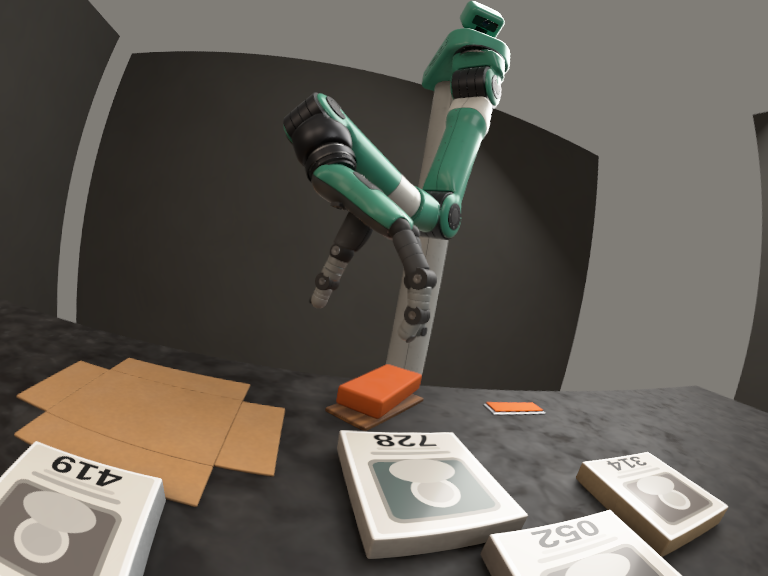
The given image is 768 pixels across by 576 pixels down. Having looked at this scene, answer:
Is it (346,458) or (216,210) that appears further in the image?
(216,210)

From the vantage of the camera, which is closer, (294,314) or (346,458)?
(346,458)

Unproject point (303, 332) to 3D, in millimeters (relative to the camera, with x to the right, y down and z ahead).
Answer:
(-574, 317, 2349)

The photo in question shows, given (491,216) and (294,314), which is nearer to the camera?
(294,314)

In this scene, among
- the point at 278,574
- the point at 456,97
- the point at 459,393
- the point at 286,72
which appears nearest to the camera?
the point at 278,574

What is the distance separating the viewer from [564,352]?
9.197ft

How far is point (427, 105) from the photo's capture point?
91.86 inches

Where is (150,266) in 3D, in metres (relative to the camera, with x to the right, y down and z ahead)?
(-1.725, -0.159, 2.082)

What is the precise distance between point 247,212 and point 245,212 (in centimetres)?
1.5

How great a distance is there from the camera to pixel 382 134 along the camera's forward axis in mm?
2299

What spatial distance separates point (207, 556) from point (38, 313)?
0.58 m

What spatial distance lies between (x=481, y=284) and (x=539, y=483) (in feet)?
7.82

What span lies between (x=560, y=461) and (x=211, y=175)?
2502mm

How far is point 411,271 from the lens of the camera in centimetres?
33.1

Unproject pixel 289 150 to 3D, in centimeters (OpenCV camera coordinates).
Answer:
(-66.8, -97.2, 219.2)

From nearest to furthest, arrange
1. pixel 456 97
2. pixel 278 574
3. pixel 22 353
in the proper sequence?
pixel 278 574 → pixel 22 353 → pixel 456 97

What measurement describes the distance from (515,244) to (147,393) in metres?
2.69

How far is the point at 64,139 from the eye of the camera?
140.6 centimetres

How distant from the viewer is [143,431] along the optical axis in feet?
0.74

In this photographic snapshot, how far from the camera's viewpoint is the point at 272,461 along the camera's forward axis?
0.816ft

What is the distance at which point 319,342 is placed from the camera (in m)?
2.38

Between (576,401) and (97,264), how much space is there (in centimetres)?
300.8

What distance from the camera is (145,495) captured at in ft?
0.46
